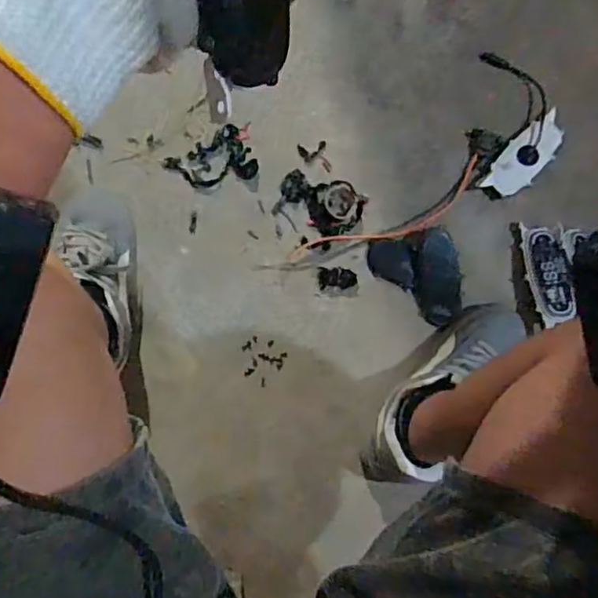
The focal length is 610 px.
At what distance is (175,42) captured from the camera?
0.247 metres

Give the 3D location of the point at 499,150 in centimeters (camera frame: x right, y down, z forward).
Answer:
(27.4, -20.4, 84.2)

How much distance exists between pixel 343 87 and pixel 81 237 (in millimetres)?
402

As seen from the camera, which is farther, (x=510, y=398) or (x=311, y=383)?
(x=311, y=383)

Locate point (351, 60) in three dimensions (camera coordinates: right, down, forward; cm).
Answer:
(7.1, -32.5, 83.1)

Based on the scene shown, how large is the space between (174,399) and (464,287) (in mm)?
405

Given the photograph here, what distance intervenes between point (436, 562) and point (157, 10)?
1.069 feet

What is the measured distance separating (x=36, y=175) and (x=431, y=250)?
25.69 inches

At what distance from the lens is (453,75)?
2.782 feet

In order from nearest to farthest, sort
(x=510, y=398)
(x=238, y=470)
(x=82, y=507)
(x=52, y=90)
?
(x=52, y=90) < (x=82, y=507) < (x=510, y=398) < (x=238, y=470)

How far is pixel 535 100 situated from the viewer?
2.795 feet

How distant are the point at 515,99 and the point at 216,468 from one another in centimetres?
64.1

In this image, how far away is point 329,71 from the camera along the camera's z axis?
82.8 centimetres

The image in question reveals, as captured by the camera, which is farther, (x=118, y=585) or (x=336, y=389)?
(x=336, y=389)

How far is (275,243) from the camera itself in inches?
31.74

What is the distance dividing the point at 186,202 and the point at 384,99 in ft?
0.987

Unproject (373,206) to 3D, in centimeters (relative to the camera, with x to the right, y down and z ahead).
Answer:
(9.9, -12.4, 81.5)

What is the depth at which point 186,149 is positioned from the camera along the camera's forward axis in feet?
2.621

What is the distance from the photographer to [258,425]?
0.778m

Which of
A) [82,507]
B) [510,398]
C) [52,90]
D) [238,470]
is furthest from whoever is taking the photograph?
[238,470]

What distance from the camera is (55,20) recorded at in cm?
20.3

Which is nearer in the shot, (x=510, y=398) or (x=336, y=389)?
(x=510, y=398)

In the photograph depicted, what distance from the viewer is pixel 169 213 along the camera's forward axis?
0.789 meters
